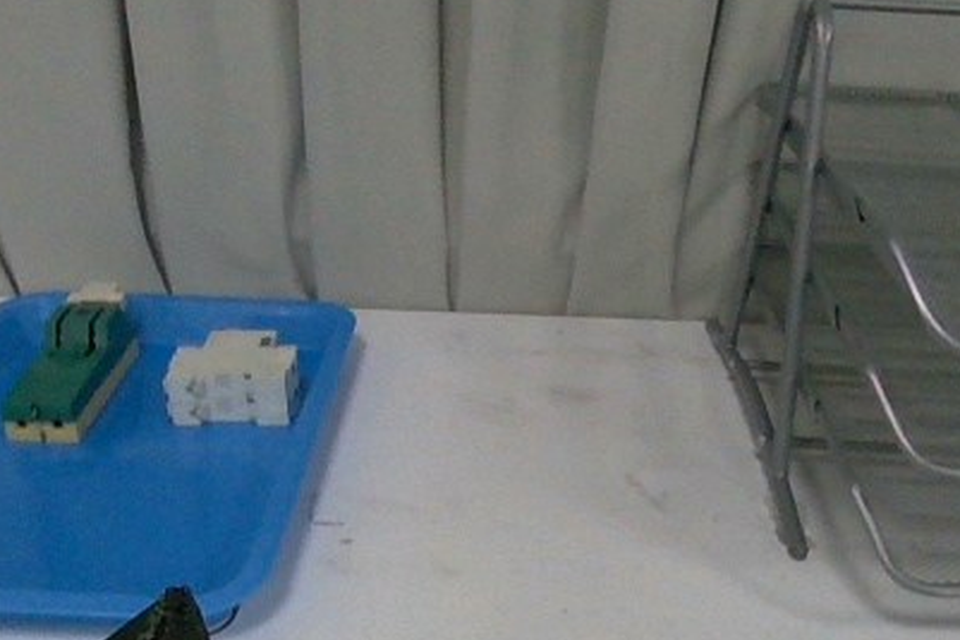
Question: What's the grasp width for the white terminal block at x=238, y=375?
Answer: ~3.1 inches

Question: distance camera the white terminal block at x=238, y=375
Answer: ~23.3 inches

